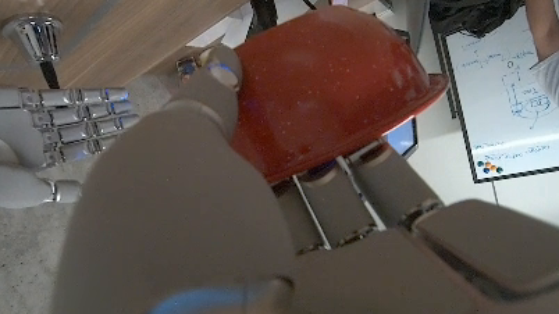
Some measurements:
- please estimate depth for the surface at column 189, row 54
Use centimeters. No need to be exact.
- Approx. 97cm.
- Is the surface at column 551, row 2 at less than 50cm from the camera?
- No.
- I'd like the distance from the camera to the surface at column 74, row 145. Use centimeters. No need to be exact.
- Approx. 34cm.
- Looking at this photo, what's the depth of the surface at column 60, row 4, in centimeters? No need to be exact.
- Approx. 38cm.
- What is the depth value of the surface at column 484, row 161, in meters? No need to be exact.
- Approx. 1.81m.
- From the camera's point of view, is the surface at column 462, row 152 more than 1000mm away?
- Yes.
